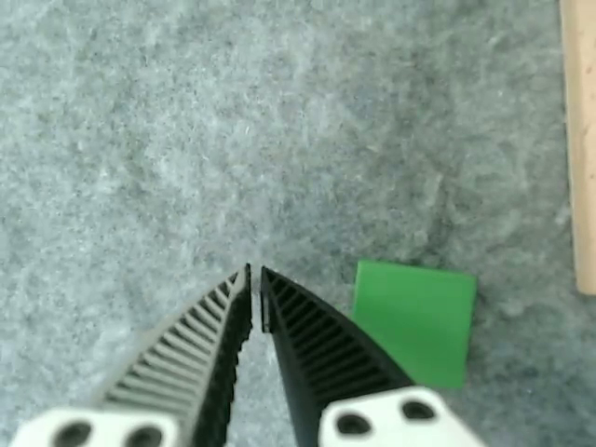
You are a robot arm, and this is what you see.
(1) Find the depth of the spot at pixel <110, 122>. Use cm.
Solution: ~14.9 cm.
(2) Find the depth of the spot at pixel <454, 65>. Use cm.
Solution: ~13.3 cm.
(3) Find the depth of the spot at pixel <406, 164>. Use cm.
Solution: ~13.9 cm.
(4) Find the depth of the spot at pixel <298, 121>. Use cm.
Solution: ~14.1 cm.
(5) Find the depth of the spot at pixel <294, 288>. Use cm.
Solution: ~11.8 cm.
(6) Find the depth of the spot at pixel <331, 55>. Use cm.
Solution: ~13.8 cm.
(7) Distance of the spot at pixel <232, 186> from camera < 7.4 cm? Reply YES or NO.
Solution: NO.
